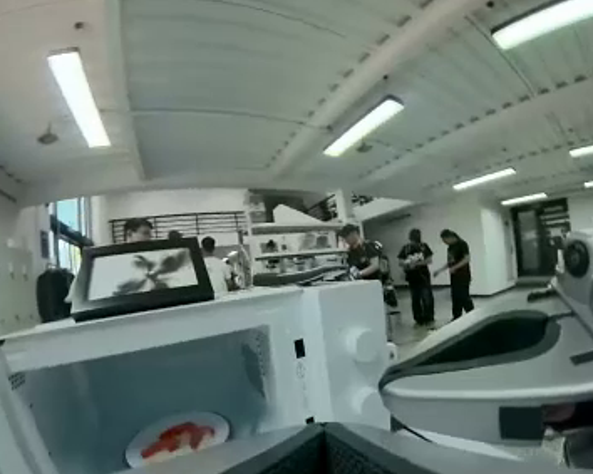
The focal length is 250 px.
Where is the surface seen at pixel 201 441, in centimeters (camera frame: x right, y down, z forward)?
(-14.1, 26.8, 26.5)

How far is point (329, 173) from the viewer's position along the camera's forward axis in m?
4.401

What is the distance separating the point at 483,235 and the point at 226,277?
4837mm

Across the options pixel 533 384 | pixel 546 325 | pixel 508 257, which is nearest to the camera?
pixel 533 384

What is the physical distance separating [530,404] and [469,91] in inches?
132.08

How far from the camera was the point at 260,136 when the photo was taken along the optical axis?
324.3 cm

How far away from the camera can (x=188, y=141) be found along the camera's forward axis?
3.047 meters

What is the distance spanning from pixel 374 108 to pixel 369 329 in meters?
2.566

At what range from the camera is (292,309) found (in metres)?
0.270

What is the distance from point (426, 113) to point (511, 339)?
3456 mm

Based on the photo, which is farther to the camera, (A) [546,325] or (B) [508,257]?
(B) [508,257]

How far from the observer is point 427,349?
110 millimetres

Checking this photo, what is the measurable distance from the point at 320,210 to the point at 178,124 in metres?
2.869

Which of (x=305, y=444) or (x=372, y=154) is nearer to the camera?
(x=305, y=444)

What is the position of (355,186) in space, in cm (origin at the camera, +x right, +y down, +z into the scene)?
(108.5, -96.2, 473.9)

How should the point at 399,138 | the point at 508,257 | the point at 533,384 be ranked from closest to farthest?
the point at 533,384 < the point at 399,138 < the point at 508,257

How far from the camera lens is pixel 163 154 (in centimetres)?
318.8

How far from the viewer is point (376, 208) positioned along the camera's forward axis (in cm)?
502.0

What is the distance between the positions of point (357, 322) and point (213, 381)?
31.8cm

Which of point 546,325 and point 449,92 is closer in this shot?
point 546,325

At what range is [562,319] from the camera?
73 mm

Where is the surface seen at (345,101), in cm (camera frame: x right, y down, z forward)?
(47.5, -142.9, 258.3)

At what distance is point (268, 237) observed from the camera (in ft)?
12.534
